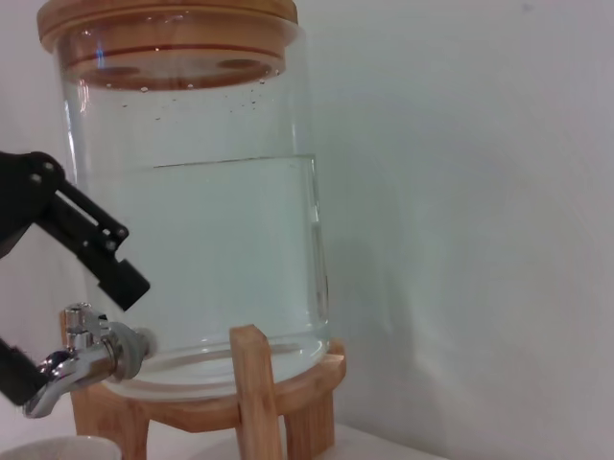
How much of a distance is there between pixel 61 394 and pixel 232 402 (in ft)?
0.284

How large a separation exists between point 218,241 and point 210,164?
4.2 centimetres

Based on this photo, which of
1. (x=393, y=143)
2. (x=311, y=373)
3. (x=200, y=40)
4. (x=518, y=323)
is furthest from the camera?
(x=393, y=143)

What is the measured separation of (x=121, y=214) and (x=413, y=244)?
0.220 meters

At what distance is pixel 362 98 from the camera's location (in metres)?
0.450

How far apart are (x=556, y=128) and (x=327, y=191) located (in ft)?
0.629

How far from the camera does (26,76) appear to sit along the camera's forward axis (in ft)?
2.703

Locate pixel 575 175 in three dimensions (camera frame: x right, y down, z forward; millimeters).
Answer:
(159, -35, 356)

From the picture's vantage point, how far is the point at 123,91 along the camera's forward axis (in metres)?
0.311

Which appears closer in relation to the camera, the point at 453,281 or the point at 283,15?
the point at 283,15

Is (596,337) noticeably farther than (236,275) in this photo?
Yes

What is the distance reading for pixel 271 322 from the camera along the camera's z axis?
333mm

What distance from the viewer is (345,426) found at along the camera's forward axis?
50.8 centimetres

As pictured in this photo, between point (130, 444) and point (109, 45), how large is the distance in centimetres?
26.4

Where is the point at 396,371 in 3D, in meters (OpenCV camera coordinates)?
(0.067, 0.113, 0.474)

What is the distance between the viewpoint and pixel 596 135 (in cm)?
34.5

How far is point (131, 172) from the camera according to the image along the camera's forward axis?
312 millimetres

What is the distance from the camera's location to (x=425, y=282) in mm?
440

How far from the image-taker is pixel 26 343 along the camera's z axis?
963 millimetres

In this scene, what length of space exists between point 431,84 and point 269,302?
0.196m

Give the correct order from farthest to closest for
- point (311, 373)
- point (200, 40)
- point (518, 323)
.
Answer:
point (518, 323) > point (311, 373) > point (200, 40)

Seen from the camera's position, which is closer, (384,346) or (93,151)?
(93,151)

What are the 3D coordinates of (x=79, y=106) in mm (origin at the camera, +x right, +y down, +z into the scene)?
(-129, -69, 322)
